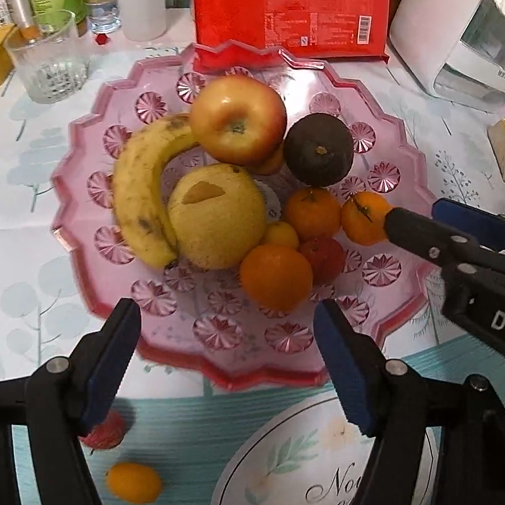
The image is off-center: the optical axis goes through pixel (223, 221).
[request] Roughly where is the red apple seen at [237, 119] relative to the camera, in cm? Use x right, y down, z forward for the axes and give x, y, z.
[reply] (0.9, -6.7, 18.9)
